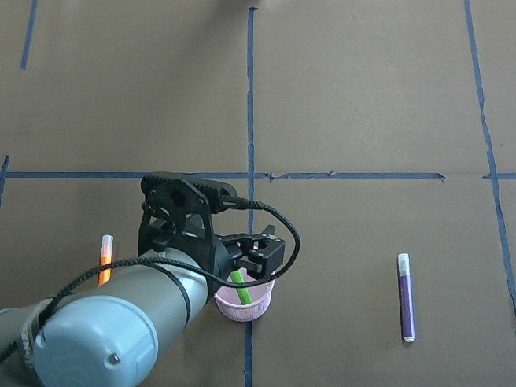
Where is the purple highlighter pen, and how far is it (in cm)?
(403, 263), 84.2 cm
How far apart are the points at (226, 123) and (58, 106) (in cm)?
28.9
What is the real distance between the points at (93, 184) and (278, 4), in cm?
48.1
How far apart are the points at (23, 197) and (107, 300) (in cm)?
56.5
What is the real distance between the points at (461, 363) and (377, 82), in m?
0.49
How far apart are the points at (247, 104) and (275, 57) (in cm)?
11.3
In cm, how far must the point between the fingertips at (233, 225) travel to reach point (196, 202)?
18.8
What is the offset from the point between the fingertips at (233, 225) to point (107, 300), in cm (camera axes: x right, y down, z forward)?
-7.6, 6.2, -27.2
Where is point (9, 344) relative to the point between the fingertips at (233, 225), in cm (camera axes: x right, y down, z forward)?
-16.0, 9.9, -24.5
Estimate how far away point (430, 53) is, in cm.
98.4
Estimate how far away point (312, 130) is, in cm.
92.9
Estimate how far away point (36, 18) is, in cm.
99.9
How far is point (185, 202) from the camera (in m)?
0.49
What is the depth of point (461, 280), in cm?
83.7
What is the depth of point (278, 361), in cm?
79.0
